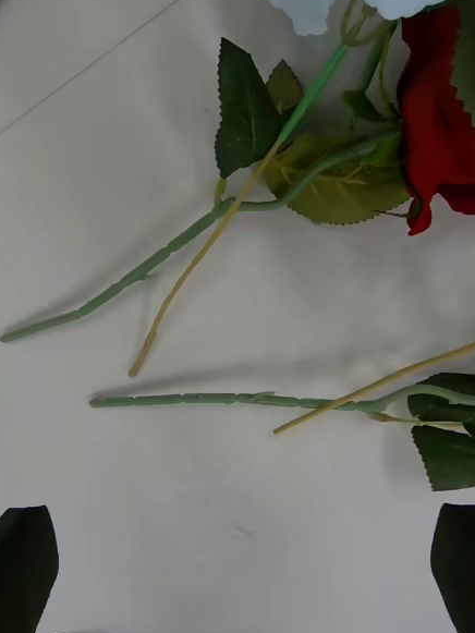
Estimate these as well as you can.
What distance is the spot at x=410, y=2 from the camera at in cm?
=> about 8.8 centimetres
What distance separates the spot at x=337, y=446 from the camera in cm?
=> about 24.7 centimetres
How far is the spot at x=358, y=159 away from the spot at x=224, y=497 in cm?
=> about 20.9 centimetres
Depth estimate for the spot at x=358, y=159, please. I need it in cm.
=> about 18.9 centimetres
Let me know how far beyond the spot at x=190, y=228 the spot at x=224, y=497 sits along the viewing direction. I need it in cm.
=> about 4.2 centimetres
